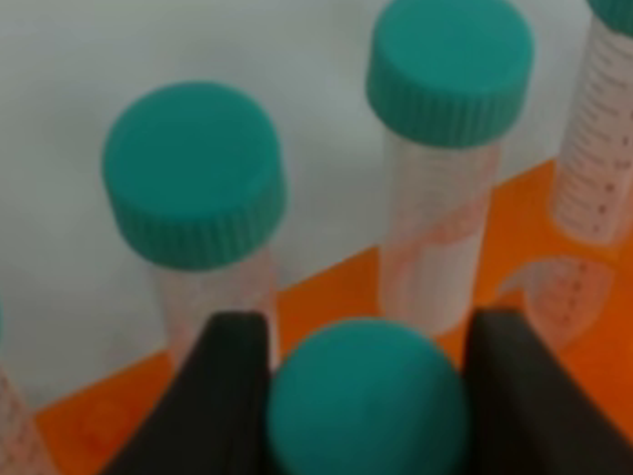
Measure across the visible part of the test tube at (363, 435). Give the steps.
Physical size ≈ 1.9 cm
Edge pixels: (268, 435), (468, 435)
Apparent size = 468 − 268 = 200 px
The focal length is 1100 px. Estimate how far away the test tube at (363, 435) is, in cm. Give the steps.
Distance = focal length × physical size ÷ apparent size = 1100 × 1.9 ÷ 200 = 10.4 cm
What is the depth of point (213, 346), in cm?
11.0
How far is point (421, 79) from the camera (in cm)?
12.7
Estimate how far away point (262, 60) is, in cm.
29.0
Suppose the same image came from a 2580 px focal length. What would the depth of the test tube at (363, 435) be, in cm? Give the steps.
Distance = focal length × physical size ÷ apparent size = 2580 × 1.9 ÷ 200 = 24.5 cm
